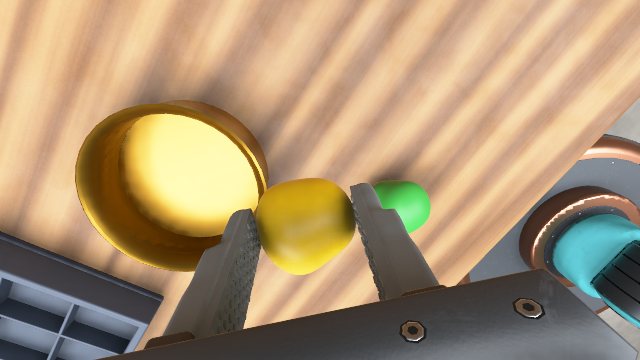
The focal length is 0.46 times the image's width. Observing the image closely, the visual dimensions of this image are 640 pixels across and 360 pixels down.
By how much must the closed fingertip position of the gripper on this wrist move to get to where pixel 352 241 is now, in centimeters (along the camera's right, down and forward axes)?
(4.0, 4.5, 15.2)

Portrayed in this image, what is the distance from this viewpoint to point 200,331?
0.273ft

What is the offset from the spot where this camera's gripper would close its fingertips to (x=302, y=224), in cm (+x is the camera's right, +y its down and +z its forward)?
(0.0, 0.3, -1.8)

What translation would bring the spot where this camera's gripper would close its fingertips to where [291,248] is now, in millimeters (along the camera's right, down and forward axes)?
(-5, 13, -18)

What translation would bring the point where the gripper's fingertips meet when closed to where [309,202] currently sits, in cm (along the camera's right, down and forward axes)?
(0.3, -0.7, -1.4)

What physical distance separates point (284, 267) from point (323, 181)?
0.04m

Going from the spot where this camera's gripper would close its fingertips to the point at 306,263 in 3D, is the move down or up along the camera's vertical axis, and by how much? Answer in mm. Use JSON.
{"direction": "down", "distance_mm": 21}

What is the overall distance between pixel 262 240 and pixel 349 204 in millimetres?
44

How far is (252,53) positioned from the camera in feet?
0.77

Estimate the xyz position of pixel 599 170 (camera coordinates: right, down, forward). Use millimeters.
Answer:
(639, -22, 695)

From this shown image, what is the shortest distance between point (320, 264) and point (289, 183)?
42mm

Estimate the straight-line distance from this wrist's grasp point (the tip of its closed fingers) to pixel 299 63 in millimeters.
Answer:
138

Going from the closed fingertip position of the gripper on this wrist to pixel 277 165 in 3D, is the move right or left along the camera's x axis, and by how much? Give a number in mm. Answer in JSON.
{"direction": "left", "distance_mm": 30}

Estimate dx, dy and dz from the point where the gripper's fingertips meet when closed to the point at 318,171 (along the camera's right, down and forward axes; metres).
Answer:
(0.006, -0.025, 0.122)

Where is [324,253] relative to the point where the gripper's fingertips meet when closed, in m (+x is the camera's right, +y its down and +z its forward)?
(0.010, 0.017, -0.012)

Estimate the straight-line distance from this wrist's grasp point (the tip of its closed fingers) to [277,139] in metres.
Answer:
0.12

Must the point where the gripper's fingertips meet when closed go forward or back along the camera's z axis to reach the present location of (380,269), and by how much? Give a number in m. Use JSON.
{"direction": "back", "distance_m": 0.062}

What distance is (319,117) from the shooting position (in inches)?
10.03

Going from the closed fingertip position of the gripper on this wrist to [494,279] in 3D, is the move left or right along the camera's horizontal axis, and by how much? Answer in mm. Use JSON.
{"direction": "right", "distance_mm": 43}

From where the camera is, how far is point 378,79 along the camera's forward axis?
0.24 meters
